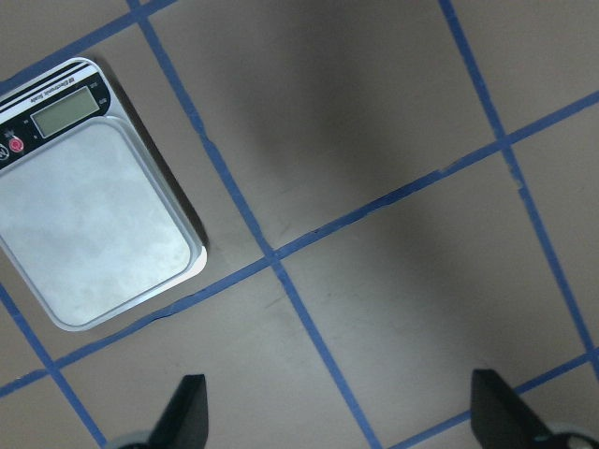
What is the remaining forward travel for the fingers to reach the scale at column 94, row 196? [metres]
About 0.201 m
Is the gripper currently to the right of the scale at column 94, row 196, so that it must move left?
Yes
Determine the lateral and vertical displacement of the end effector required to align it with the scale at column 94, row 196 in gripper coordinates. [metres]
0.183 m to the left; 0.059 m up
